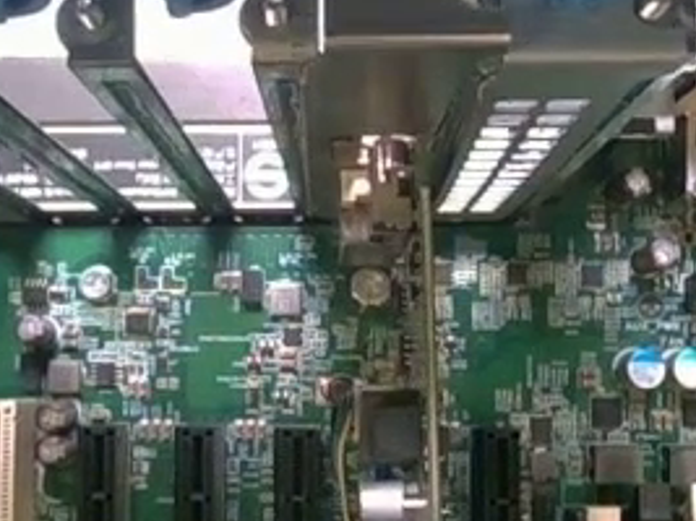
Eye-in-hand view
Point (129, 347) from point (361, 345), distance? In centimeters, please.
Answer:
I get 5.0cm.
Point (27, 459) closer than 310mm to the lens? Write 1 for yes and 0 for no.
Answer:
1
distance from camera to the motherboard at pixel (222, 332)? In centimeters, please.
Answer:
The camera is 21.9cm from the motherboard at pixel (222, 332).
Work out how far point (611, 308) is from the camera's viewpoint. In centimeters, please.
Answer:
Around 21.9cm.
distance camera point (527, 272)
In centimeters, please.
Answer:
Depth: 22.0cm.
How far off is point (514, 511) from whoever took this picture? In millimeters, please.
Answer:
I'd estimate 211mm.
